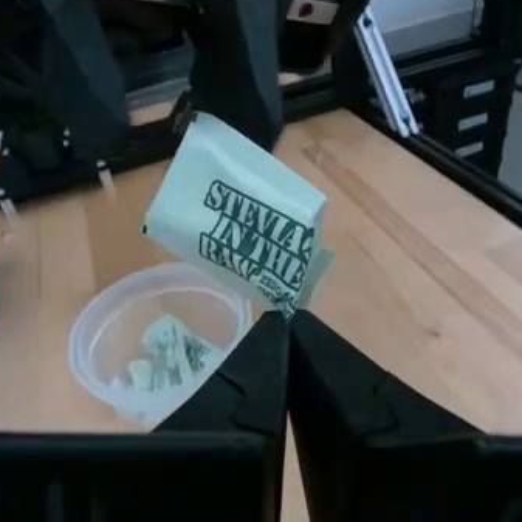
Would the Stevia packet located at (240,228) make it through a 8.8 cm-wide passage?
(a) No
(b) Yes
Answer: (b) Yes
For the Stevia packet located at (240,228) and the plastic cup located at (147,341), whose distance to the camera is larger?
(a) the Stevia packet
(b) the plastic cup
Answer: (b) the plastic cup
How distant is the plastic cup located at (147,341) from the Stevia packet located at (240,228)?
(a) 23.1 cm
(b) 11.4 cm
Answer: (a) 23.1 cm
